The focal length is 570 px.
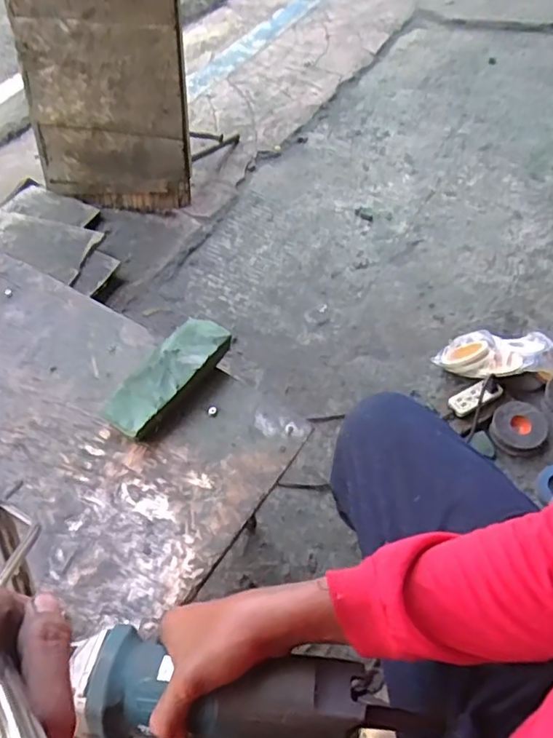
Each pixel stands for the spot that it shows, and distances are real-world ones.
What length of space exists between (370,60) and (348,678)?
1998 millimetres

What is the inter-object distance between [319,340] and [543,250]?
620 mm

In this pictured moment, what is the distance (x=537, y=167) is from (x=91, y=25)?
121.4 cm

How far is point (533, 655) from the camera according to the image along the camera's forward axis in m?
0.396

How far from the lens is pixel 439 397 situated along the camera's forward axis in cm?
118.0

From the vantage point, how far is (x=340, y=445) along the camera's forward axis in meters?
0.650

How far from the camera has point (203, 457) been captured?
659 millimetres

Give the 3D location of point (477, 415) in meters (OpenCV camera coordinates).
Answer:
(0.394, 0.091, 1.118)

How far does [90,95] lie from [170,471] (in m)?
1.102

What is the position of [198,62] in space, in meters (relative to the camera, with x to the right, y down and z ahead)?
(-0.335, -1.311, 2.442)

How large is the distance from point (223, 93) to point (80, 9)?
660 millimetres

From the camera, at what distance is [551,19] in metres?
2.073

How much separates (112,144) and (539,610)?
1394 millimetres

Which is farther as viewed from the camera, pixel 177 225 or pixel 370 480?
pixel 177 225

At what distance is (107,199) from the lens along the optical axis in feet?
4.999

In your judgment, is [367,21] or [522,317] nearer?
[522,317]

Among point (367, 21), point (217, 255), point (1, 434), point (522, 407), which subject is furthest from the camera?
point (367, 21)

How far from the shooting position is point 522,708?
0.394 metres

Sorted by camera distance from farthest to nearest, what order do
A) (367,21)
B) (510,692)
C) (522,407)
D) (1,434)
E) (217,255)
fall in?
(367,21), (217,255), (522,407), (1,434), (510,692)

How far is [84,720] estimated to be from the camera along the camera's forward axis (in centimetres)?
39.0

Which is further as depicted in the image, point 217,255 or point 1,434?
point 217,255

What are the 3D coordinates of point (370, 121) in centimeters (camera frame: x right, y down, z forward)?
(29.1, -77.2, 177.5)

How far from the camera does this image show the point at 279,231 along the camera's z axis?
1.496m
